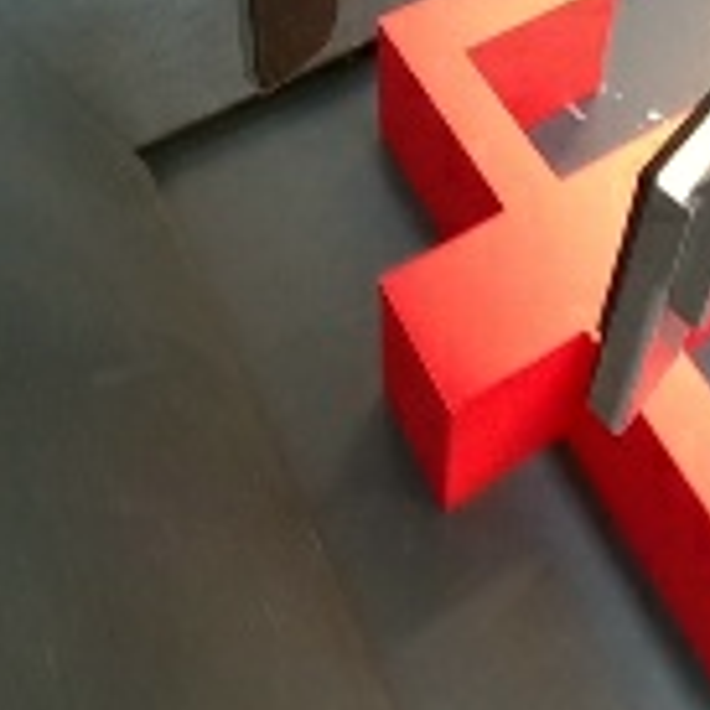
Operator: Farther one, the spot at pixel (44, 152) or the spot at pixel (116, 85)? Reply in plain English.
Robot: the spot at pixel (116, 85)
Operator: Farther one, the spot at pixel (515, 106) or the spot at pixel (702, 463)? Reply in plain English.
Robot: the spot at pixel (515, 106)
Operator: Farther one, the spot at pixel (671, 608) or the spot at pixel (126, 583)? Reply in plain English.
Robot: the spot at pixel (671, 608)
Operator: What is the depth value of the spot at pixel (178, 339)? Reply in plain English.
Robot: About 18.3 cm.
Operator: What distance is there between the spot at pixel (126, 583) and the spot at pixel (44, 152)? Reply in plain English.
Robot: My estimate is 9.7 cm.
